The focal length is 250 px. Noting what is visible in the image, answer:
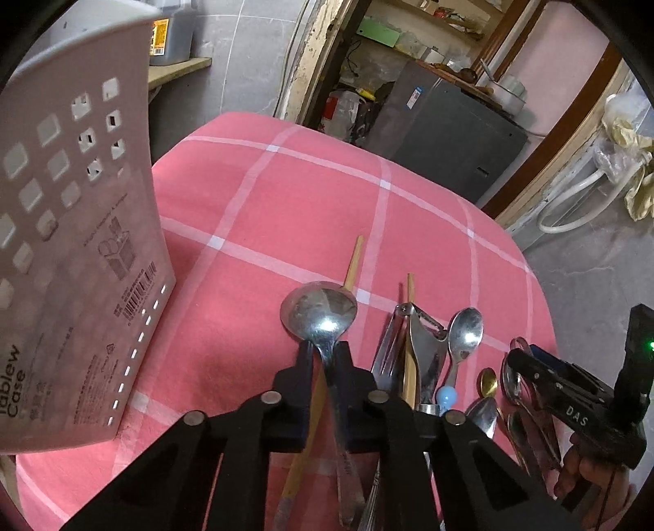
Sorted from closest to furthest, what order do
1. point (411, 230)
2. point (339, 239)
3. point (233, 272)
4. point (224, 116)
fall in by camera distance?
point (233, 272) < point (339, 239) < point (411, 230) < point (224, 116)

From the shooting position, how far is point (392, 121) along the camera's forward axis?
0.916 meters

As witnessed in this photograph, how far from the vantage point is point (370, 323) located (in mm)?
155

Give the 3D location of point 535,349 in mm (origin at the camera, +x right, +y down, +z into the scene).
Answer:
(217, 66, 182)

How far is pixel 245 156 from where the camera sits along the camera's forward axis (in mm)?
181

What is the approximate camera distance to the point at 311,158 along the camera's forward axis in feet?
0.647

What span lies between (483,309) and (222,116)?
33.9 centimetres

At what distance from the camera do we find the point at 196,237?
14.5cm

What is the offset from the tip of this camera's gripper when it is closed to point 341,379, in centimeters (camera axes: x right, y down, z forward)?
(0.7, 0.1, -3.9)

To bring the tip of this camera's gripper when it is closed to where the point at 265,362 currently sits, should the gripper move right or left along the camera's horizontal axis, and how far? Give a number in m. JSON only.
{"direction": "left", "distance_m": 0.030}

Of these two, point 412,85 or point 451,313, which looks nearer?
point 451,313

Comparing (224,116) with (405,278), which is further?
(224,116)

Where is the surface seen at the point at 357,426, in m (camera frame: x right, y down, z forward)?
(0.011, 0.044, 0.069)

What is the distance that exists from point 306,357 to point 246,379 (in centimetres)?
3.8

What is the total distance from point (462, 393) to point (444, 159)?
0.975 m

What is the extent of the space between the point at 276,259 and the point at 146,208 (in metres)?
0.091

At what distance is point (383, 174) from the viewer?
21.0 cm

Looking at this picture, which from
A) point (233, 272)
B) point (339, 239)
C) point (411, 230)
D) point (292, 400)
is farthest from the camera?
point (411, 230)

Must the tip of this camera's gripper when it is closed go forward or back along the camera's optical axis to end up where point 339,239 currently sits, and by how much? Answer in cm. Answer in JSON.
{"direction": "forward", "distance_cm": 4.2}

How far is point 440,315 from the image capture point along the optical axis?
17.3 centimetres

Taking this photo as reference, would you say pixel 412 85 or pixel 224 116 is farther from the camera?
pixel 412 85

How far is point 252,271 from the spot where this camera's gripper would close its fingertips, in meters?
0.062

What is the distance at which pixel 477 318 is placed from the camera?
168mm

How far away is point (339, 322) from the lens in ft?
0.431

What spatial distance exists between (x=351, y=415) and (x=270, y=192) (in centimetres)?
15.5

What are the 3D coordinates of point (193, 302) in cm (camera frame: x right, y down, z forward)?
(-7.3, 1.0, 12.8)

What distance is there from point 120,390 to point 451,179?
1155 millimetres
